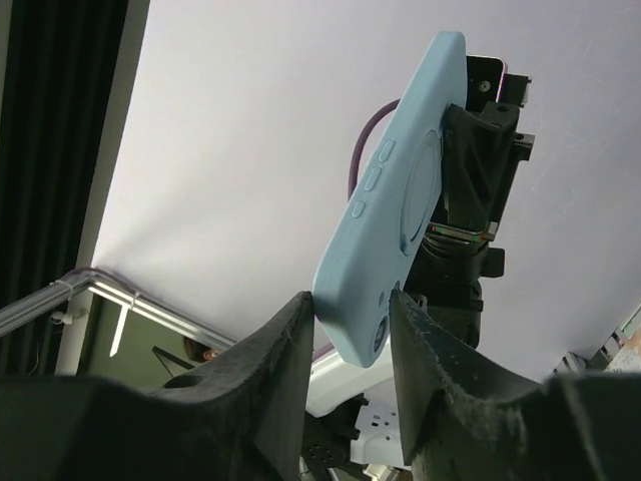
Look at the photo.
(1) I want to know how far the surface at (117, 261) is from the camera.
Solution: Roughly 930 millimetres.
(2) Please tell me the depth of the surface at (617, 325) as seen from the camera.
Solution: 688 millimetres or so.
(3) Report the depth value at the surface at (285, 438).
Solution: About 96 millimetres.
